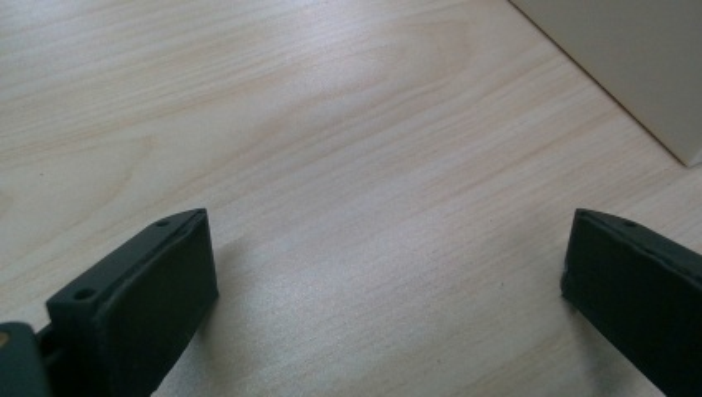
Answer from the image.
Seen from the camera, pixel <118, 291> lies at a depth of 5.6 cm.
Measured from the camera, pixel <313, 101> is 13.5 cm away.
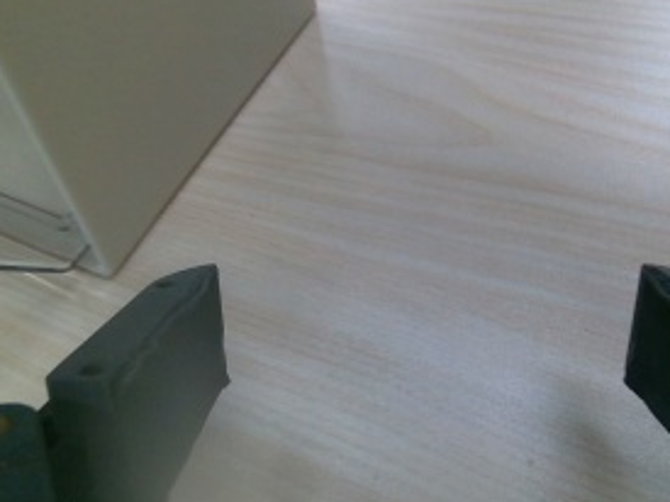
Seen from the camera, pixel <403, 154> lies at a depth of 16.2 cm.
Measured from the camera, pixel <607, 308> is 12.6 cm away.
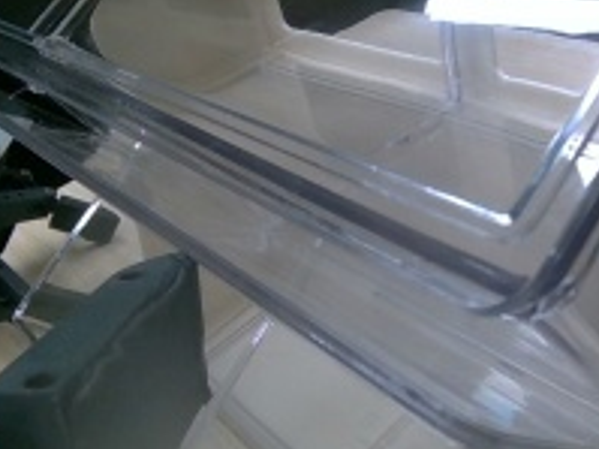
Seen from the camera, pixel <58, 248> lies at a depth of 49.6 cm.
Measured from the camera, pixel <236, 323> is 37.3 cm away.
